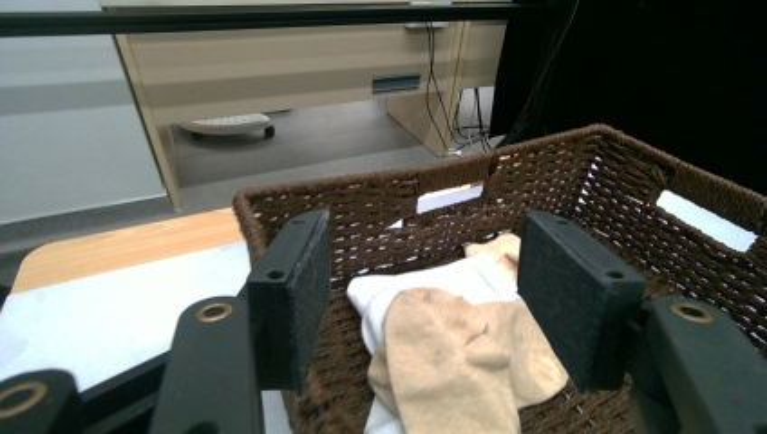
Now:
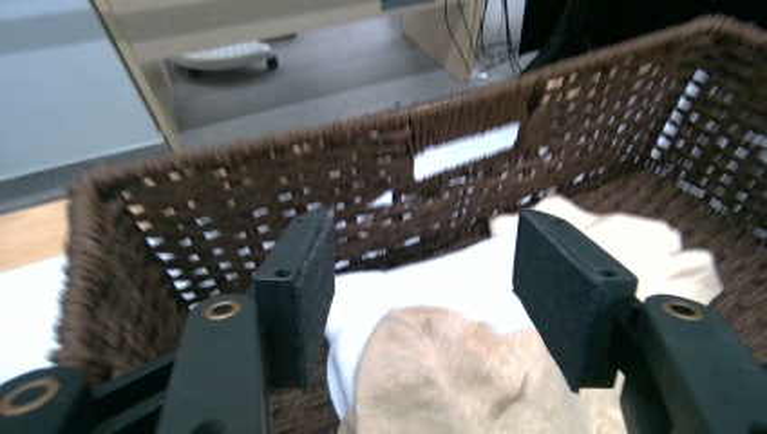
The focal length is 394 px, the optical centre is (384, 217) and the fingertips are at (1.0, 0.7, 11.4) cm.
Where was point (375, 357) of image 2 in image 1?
[396, 312]
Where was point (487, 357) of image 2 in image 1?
[464, 314]
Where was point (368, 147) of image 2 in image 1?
[391, 189]
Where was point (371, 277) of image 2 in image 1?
[385, 278]
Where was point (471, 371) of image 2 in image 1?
[454, 319]
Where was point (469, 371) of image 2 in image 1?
[453, 319]
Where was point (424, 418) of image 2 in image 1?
[427, 342]
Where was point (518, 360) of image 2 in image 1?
[482, 317]
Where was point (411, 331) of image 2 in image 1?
[417, 299]
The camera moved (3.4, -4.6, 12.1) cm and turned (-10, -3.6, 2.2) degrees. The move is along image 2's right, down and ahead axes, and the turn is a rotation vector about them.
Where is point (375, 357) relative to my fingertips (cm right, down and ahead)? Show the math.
Same point in image 1: (396, 312)
Lens distortion: small
Corrected for the turn = (396, 312) rotated by (10, 3.6, -2.2) degrees = (423, 241)
Disparity in y = 241 - 357 = -116 px
Pixels from centre = 241 - 217 = 24 px
Depth = (focal length · move down - pixels from centre · move ahead) / disparity = (394 · (-4.6) - 24 · 12.1) / (-116) = (-1812.4 - 290.4) / (-116) = -2102.8 / (-116) = 18.1 cm
Right of the camera = (x - centre x) · depth / focal length = (375 - 384) · 18.1 / 394 = -0.4 cm
Down from the camera = (y - centre y) · depth / focal length = (357 - 217) · 18.1 / 394 = 6.4 cm
Offset = (right, down, depth) - fingertips = (-0.4, 6.4, 18.1) - (1.0, 0.7, 11.4) = (-1.4, 5.7, 6.7) cm
Between the fingers? no
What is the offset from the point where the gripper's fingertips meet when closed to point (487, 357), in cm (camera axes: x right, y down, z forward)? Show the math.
Same point in image 1: (464, 314)
Lens distortion: small
Corrected for the turn = (464, 314) rotated by (10, 3.6, -2.2) degrees = (490, 241)
Disparity in y = 241 - 357 = -116 px
Pixels from centre = 241 - 217 = 24 px
Depth = (focal length · move down - pixels from centre · move ahead) / disparity = (394 · (-4.6) - 24 · 12.1) / (-116) = (-1812.4 - 290.4) / (-116) = -2102.8 / (-116) = 18.1 cm
Right of the camera = (x - centre x) · depth / focal length = (487 - 384) · 18.1 / 394 = 4.7 cm
Down from the camera = (y - centre y) · depth / focal length = (357 - 217) · 18.1 / 394 = 6.4 cm
Offset = (right, down, depth) - fingertips = (4.7, 6.4, 18.1) - (1.0, 0.7, 11.4) = (3.7, 5.7, 6.7) cm
Between the fingers? no
